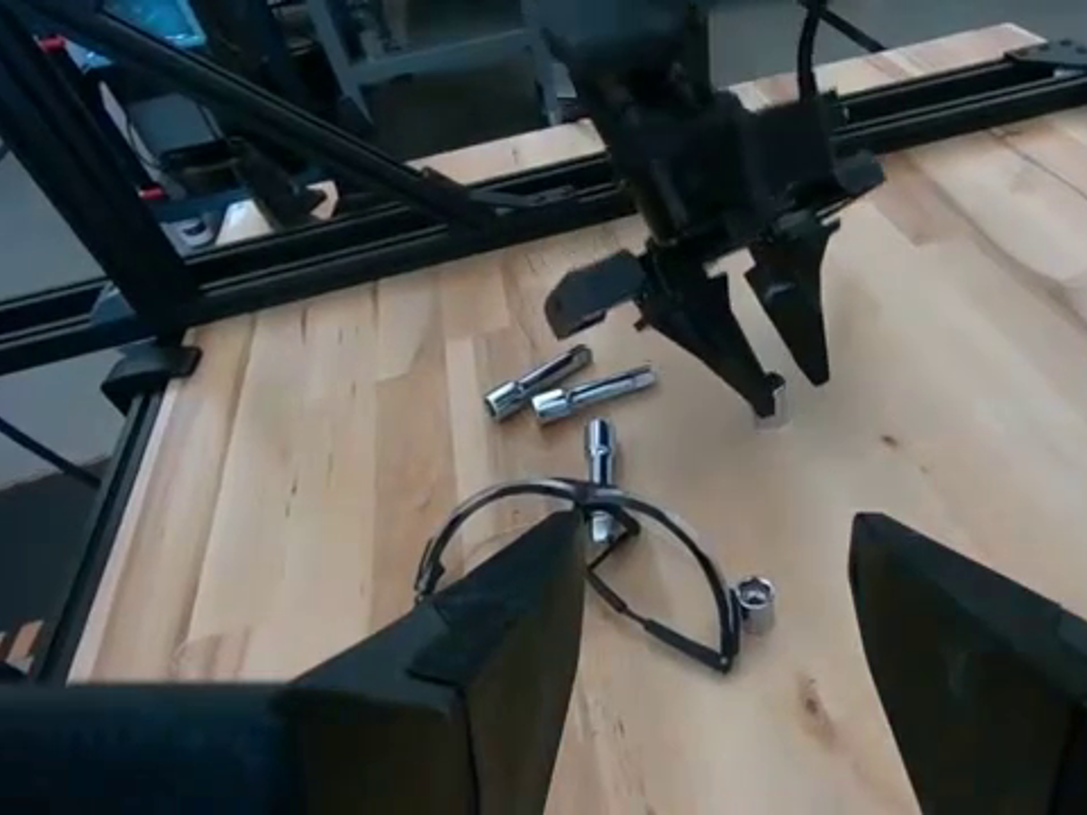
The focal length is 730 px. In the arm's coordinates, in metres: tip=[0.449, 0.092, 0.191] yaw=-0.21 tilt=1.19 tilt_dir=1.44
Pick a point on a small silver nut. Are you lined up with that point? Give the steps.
Small silver nut: at (755, 598)
Going straight down, the gripper lands: below the image
Gap right in the image: about -0.002 m
Gap up in the image: about 0.097 m
Image right, in the arm's axes = (cos(yaw), sin(yaw)) = (cos(-0.21), sin(-0.21)) = (0.978, -0.208)
Image up, in the arm's axes = (-sin(yaw), cos(yaw)) = (0.208, 0.978)
Move = gap right * image right + gap up * image up = -0.002 * (0.978, -0.208) + 0.097 * (0.208, 0.978) = (0.018, 0.095) m
Target = tip + move = (0.449, 0.092) + (0.018, 0.095) = (0.467, 0.187) m
Length of the move = sqrt(0.018^2 + 0.095^2) = 0.097 m
Lined up (within 0.02 m)? 0.097 >= 0.02, so no
